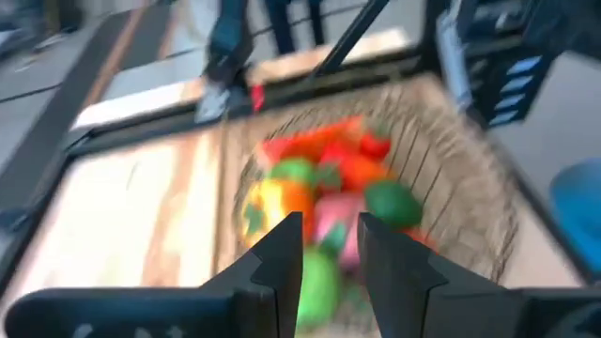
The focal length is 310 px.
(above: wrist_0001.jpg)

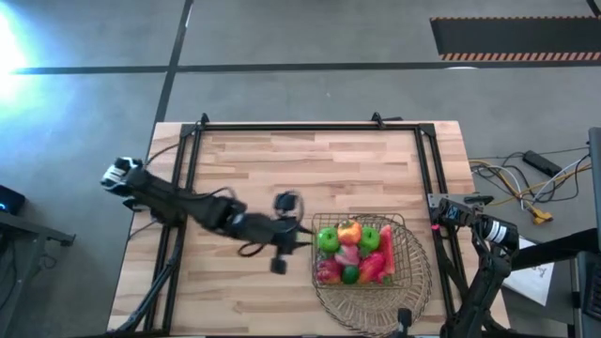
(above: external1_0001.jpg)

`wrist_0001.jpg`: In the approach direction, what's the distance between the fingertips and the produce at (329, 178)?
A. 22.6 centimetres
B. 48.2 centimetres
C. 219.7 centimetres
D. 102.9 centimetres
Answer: A
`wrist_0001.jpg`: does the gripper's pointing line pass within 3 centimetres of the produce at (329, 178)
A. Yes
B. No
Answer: B
